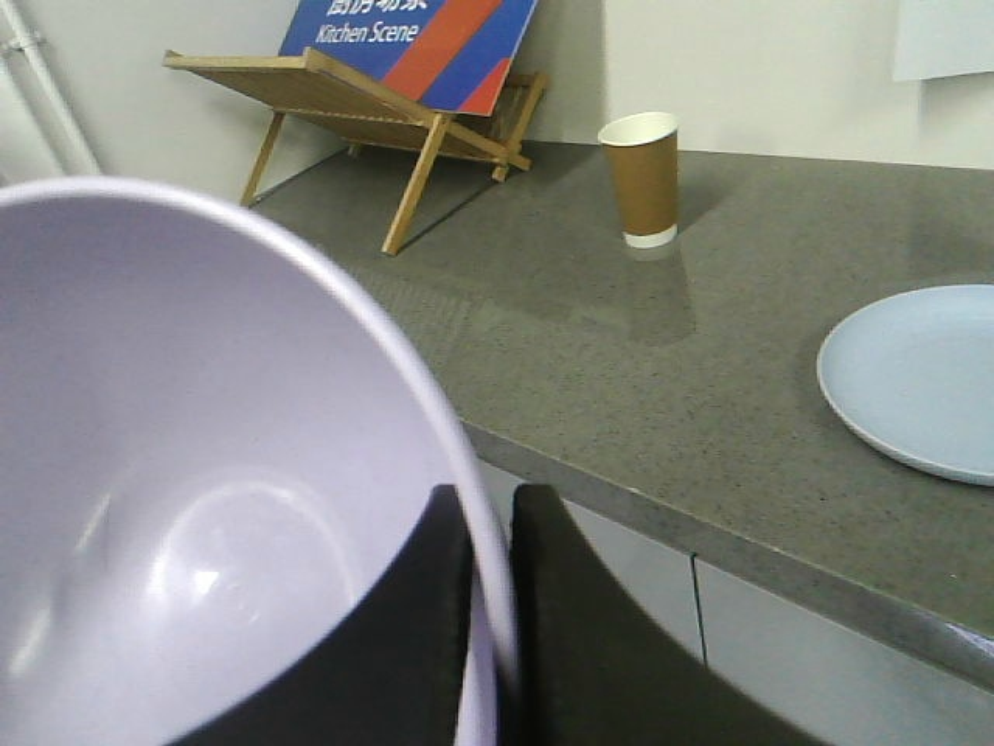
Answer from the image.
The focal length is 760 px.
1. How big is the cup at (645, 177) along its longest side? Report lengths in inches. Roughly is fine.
6
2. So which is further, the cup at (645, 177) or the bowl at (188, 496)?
cup
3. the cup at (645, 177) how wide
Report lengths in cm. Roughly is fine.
7
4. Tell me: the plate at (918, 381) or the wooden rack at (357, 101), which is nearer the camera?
plate
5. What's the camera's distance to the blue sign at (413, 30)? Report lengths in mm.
1107
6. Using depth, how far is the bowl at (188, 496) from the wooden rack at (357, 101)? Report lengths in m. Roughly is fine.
0.94
